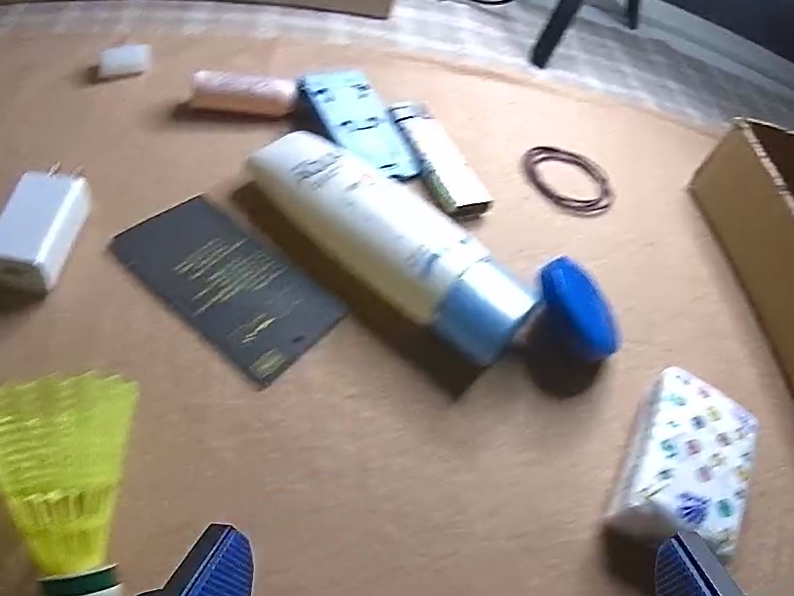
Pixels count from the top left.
<question>In which direction, left or right, would the white tissue pack travel across the frame if it were taken away from the middle?
A) left B) right</question>
<answer>B</answer>
<question>Should someone behind the camera, looking the same way, grab the white tissue pack with their right or left hand to avoid reaching across their body?
A) right B) left</question>
<answer>A</answer>
<question>If the robot grabbed at the view's centre and missed the cardboard box located at x=784, y=201, which way should the next attempt move, right or left?
A) left B) right</question>
<answer>B</answer>
